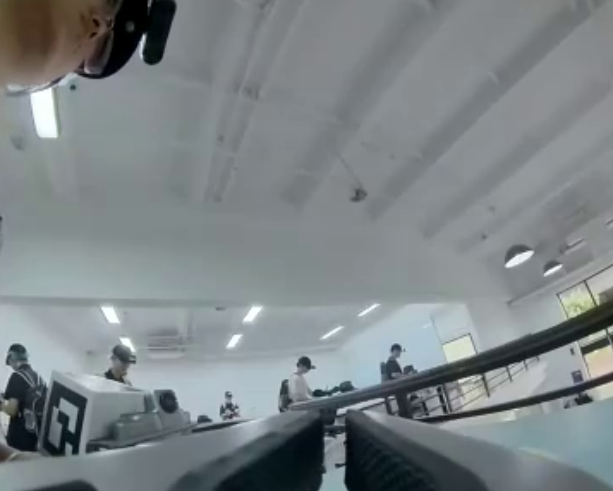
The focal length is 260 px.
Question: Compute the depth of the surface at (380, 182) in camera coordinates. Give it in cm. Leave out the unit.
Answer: 395

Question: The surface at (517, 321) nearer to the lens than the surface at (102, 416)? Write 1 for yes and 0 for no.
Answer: 0

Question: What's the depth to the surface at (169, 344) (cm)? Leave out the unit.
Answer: 523

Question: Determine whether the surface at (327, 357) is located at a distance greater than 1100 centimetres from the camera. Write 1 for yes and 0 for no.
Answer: 0

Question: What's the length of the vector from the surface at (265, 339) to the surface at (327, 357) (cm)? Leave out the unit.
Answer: 151

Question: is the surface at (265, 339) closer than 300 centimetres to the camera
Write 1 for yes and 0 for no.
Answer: 0

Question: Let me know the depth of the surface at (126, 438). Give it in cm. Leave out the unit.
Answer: 13

